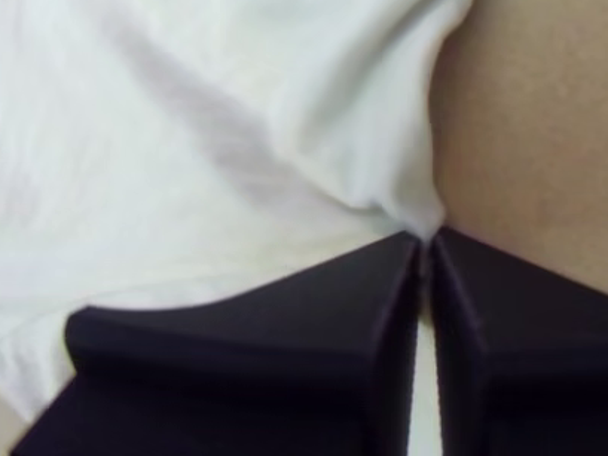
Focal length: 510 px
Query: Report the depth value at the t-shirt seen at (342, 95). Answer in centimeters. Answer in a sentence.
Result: In this image, the depth of the t-shirt seen at (342, 95) is roughly 11.8 centimeters.
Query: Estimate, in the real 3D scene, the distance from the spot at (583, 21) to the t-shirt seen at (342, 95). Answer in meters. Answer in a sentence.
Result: The actual distance between the spot at (583, 21) and the t-shirt seen at (342, 95) is close to 0.063 meters.
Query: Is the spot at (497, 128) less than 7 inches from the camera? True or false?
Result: True.
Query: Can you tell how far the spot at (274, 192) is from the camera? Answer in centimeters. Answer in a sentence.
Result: The camera sees the spot at (274, 192) at a depth of 13.2 centimeters.
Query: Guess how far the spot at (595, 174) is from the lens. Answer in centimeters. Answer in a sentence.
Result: The distance from the camera to the spot at (595, 174) is 11.0 centimeters.
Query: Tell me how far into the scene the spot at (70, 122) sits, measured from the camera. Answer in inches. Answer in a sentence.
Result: The spot at (70, 122) has a depth from the camera of 6.3 inches.
